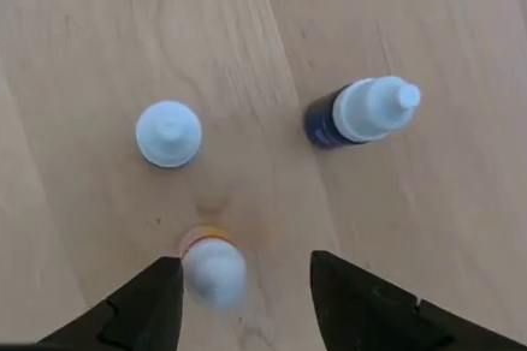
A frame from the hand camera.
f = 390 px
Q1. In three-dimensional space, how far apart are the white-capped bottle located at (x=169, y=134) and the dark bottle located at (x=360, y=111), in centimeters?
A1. 5.2 cm

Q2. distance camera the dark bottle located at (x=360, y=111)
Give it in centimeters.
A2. 10.2 cm

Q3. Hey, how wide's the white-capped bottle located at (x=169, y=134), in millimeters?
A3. 17 mm

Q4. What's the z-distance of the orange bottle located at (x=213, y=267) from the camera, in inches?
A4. 3.8 in

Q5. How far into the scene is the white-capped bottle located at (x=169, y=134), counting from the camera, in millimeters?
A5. 90 mm

